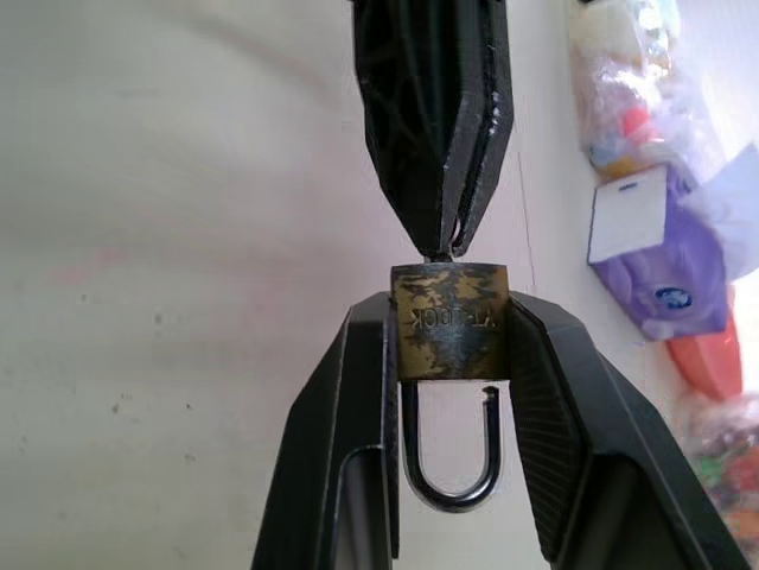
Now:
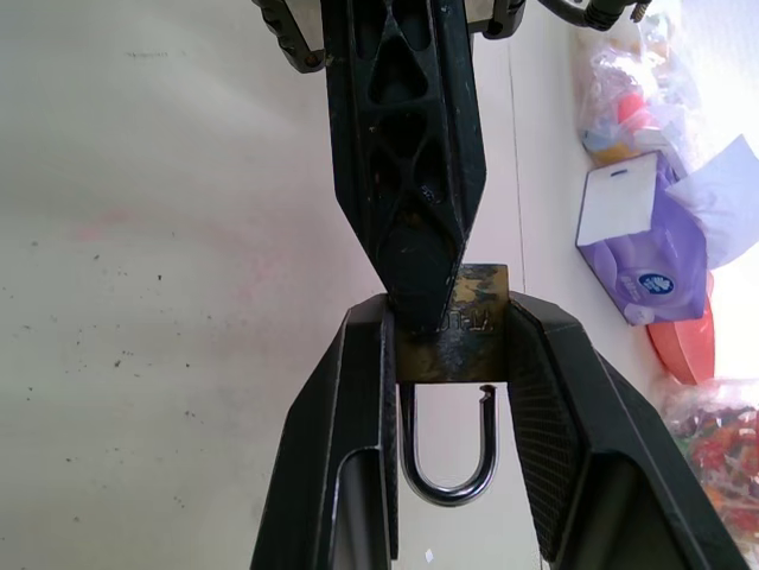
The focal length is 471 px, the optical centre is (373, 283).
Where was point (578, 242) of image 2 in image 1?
[590, 259]
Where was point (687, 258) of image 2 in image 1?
[704, 270]
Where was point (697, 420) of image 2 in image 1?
[728, 438]
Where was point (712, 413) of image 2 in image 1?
[743, 430]
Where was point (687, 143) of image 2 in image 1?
[696, 153]
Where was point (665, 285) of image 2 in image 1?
[684, 299]
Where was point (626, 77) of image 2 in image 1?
[629, 91]
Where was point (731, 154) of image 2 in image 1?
[742, 163]
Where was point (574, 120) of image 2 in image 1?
[579, 136]
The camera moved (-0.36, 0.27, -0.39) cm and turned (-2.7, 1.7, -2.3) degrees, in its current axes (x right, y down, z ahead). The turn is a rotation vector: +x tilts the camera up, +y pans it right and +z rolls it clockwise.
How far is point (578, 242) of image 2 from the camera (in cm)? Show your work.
In image 1: (590, 259)
Lens distortion: small
Corrected for the turn = (590, 259) rotated by (2.7, -1.7, 2.3) degrees = (575, 246)
Shift in y = 246 - 242 = 4 px, too small to triangulate
Depth ≈ 35.9 cm
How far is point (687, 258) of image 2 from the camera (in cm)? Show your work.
In image 1: (704, 270)
Lens distortion: small
Corrected for the turn = (704, 270) rotated by (2.7, -1.7, 2.3) degrees = (685, 261)
Shift in y = 261 - 258 = 3 px, too small to triangulate
Depth ≈ 34.7 cm
